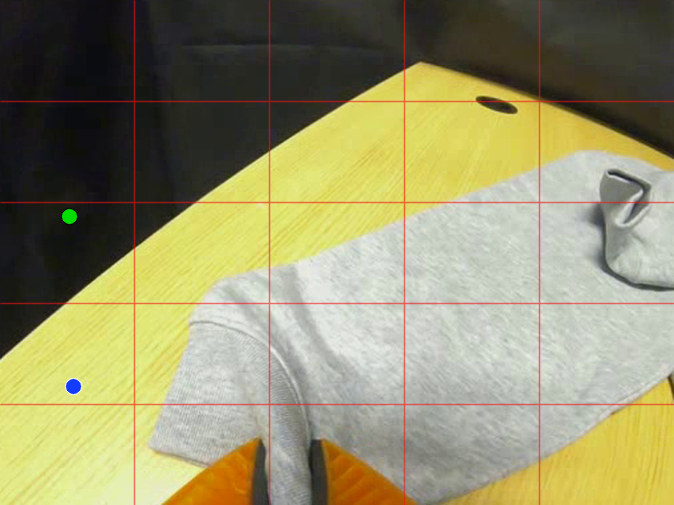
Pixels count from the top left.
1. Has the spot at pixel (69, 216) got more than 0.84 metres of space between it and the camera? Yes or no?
no
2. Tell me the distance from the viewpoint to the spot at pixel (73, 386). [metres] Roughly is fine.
0.14
